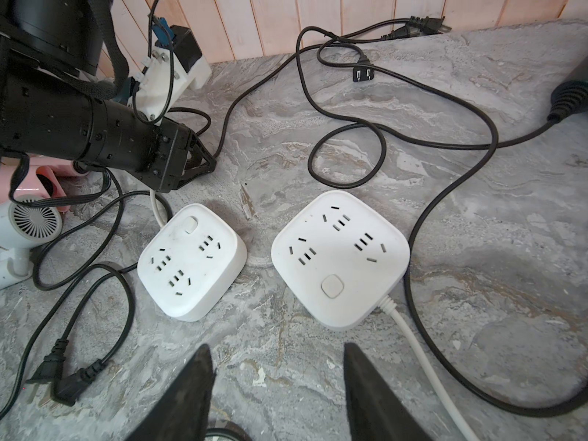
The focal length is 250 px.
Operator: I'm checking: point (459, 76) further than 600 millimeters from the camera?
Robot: no
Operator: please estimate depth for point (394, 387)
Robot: I'd estimate 19.2 centimeters.
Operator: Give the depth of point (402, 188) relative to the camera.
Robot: I'd say 26.4 centimeters.
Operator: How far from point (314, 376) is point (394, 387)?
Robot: I get 6.0 centimeters.
